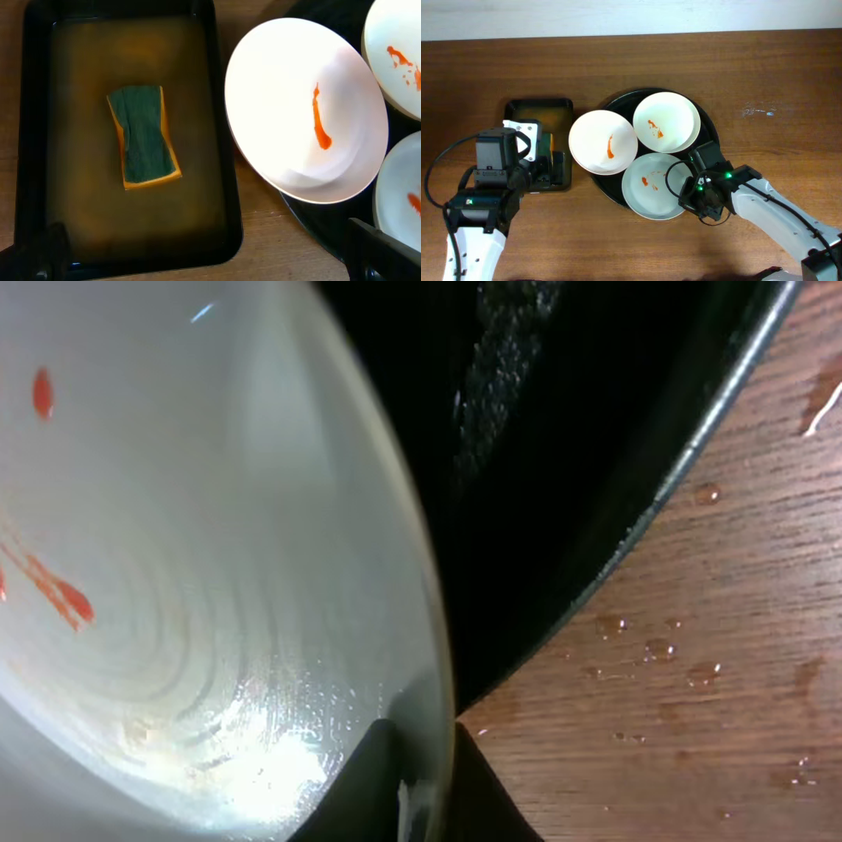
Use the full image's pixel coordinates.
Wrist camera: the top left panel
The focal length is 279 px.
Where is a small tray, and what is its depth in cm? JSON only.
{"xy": [32, 111], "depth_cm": 26.6}
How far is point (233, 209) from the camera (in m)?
0.27
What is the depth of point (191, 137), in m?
0.29
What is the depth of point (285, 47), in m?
0.29
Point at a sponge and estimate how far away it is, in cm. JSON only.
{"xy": [143, 135], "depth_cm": 26.2}
